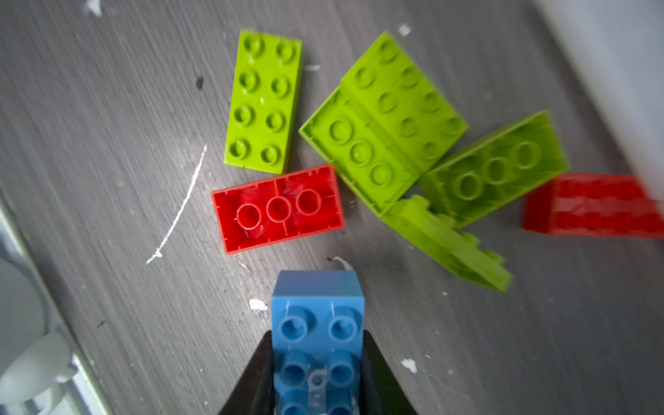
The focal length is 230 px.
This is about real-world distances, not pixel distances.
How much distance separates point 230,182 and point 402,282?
12.2cm

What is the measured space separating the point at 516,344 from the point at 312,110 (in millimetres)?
191

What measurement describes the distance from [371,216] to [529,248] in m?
0.10

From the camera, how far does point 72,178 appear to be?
14.2 centimetres

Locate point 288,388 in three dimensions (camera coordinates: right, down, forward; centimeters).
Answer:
(-0.8, 4.7, 6.5)

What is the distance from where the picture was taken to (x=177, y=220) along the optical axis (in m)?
0.14

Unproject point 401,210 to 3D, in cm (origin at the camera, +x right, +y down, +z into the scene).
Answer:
(4.0, 0.1, 11.2)

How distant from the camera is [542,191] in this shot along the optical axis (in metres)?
0.13

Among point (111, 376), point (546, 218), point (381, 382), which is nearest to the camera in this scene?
point (381, 382)

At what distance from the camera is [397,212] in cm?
11.5

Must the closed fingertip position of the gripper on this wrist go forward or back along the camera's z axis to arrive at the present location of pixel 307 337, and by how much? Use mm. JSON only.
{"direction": "back", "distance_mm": 19}

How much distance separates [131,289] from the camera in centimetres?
14.7

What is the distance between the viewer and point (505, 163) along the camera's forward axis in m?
0.12

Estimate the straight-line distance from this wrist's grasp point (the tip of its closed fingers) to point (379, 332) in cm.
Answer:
7.3

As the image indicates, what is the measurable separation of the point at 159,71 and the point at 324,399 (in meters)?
0.17

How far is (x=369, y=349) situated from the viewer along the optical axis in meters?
0.08

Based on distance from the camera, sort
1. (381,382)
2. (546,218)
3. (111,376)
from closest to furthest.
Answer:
(381,382) < (546,218) < (111,376)

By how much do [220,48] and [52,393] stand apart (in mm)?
226

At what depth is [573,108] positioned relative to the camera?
0.14m

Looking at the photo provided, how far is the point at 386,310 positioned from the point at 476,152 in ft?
0.33

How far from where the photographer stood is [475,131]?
139mm

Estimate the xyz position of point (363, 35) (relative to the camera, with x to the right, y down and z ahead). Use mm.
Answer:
(26, -94, 134)

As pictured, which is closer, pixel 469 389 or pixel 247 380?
pixel 247 380

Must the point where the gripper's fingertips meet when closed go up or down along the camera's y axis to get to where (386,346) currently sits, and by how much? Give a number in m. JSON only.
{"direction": "down", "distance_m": 0.033}

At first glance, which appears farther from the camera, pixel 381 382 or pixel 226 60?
pixel 226 60

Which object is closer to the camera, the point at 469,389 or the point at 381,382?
the point at 381,382

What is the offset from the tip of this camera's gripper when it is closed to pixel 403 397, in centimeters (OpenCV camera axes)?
(2.3, -0.4, -3.3)
